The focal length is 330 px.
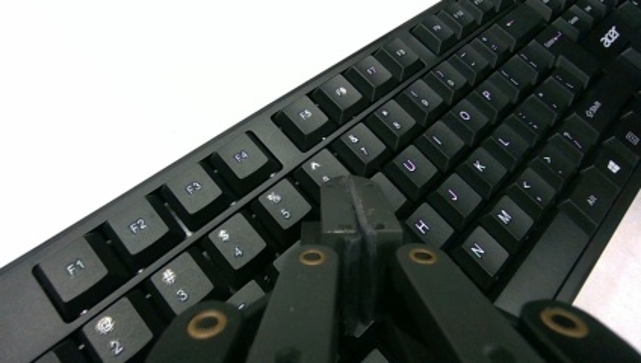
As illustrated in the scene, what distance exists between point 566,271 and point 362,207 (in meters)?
0.090

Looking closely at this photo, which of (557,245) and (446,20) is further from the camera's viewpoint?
(446,20)

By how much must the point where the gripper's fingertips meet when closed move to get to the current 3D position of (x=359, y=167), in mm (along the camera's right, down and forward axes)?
(4, -13, 6)

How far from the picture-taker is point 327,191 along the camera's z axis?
0.301 ft

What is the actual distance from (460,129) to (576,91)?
72mm

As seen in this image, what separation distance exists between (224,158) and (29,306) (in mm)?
66

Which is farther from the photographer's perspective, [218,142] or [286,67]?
[286,67]

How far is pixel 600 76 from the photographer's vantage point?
0.170m

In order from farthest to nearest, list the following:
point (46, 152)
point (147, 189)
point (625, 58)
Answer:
point (625, 58) > point (46, 152) > point (147, 189)

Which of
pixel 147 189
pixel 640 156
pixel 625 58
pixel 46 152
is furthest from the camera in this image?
pixel 625 58

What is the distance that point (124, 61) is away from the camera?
0.487 ft

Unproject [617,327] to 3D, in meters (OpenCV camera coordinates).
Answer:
(0.119, 0.058, 0.130)

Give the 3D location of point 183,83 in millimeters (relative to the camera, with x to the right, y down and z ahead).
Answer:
(-62, -44, 148)

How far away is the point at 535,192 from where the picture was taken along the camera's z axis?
0.418ft

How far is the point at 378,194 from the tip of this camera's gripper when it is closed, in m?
0.027

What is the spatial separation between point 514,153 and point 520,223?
0.099ft

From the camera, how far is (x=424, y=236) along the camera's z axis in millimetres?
111

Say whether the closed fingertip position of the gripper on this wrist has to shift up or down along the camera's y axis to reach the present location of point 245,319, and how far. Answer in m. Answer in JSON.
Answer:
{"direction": "down", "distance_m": 0.017}

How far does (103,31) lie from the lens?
154mm

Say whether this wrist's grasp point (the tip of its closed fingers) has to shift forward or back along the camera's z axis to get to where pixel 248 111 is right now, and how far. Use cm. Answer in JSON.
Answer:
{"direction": "forward", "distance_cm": 3.4}

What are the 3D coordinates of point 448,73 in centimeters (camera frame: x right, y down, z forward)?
(5.7, -4.8, 14.5)

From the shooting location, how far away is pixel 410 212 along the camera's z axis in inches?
4.63

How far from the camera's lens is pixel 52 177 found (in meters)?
0.121

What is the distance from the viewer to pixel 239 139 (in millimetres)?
114

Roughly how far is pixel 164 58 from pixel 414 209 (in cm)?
13.2

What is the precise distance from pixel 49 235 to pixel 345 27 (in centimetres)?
16.4

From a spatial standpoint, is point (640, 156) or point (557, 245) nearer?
point (557, 245)
